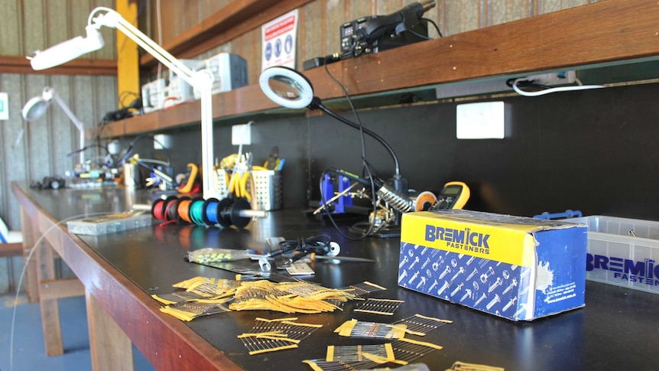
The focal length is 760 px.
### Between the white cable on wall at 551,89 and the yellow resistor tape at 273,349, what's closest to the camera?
The yellow resistor tape.

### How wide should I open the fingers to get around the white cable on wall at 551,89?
0.8 cm.

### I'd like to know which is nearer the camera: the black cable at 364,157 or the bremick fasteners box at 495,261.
The bremick fasteners box.

